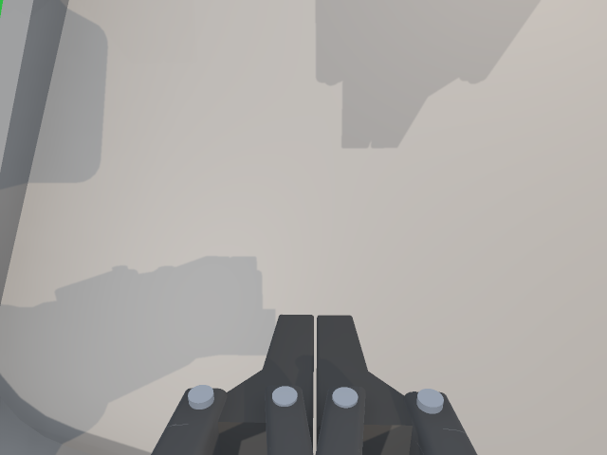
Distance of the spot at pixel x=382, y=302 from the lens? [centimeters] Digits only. 18.1
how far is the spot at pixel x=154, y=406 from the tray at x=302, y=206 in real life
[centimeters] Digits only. 11.6
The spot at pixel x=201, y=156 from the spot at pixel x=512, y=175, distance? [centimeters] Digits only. 10.3
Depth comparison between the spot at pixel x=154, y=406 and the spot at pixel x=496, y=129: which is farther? spot at pixel x=154, y=406
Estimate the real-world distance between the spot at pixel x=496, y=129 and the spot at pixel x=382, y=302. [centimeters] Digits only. 7.4
